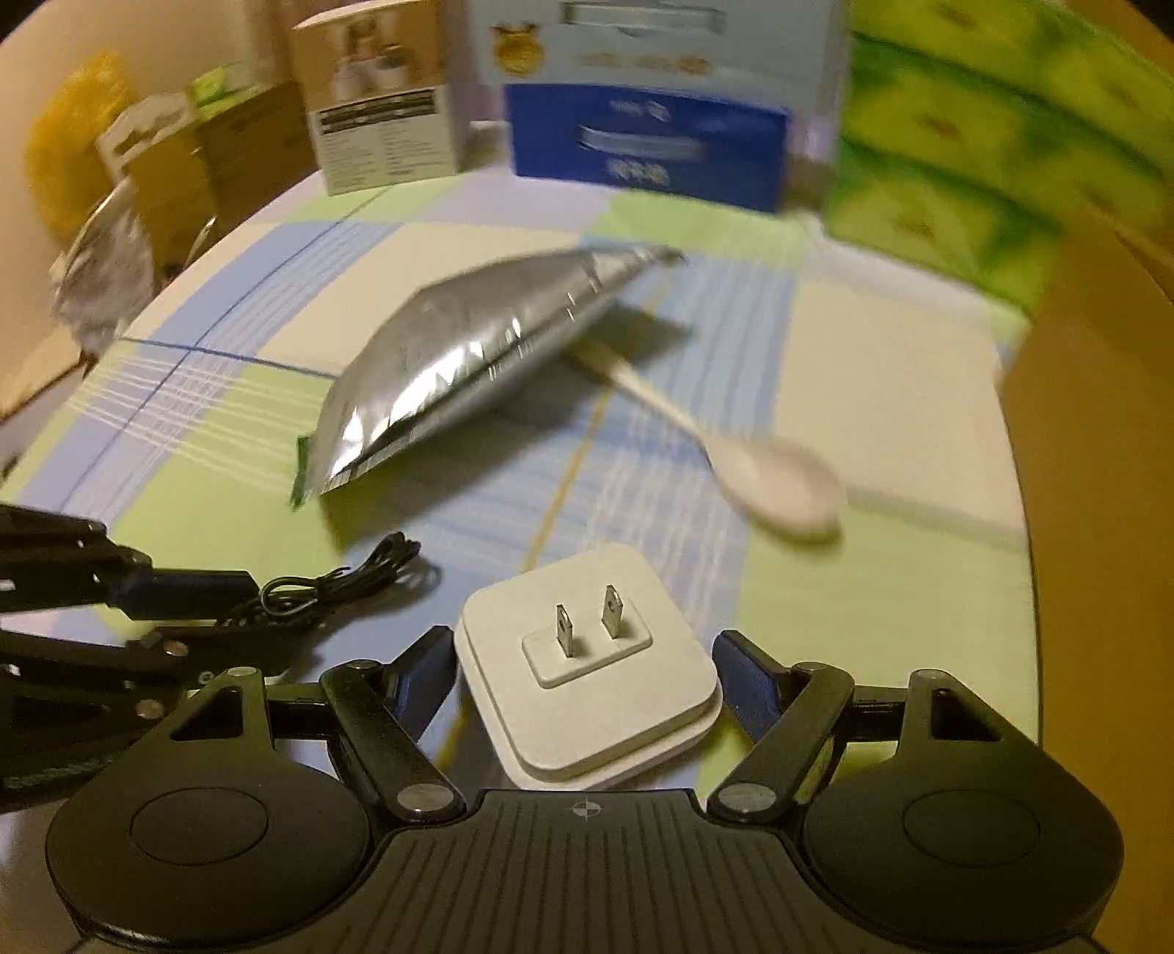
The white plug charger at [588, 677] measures 0.053 metres across.
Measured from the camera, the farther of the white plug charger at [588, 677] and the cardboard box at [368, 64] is the cardboard box.
